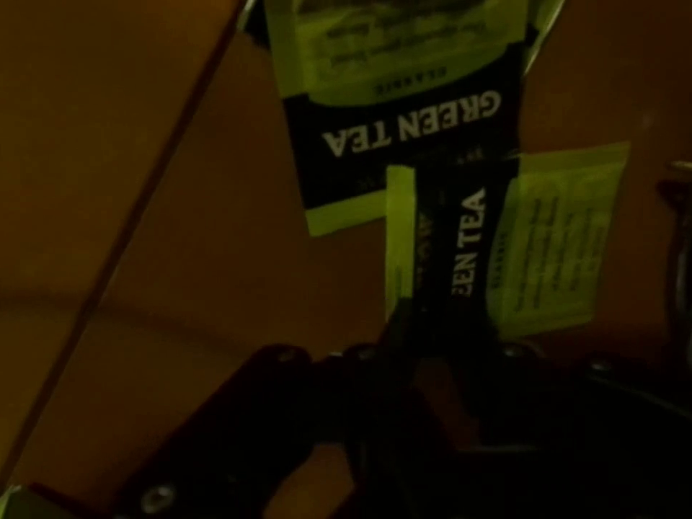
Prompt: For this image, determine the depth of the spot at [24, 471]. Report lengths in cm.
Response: ~15.9 cm.

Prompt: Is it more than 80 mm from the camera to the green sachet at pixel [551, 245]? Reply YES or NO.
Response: YES.

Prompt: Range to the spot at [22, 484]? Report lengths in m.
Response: ~0.160 m.

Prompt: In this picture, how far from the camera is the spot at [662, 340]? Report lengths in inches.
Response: ~8.2 in.

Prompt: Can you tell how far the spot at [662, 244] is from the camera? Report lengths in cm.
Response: ~19.1 cm.

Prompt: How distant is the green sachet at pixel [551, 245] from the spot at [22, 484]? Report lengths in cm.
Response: ~18.4 cm.

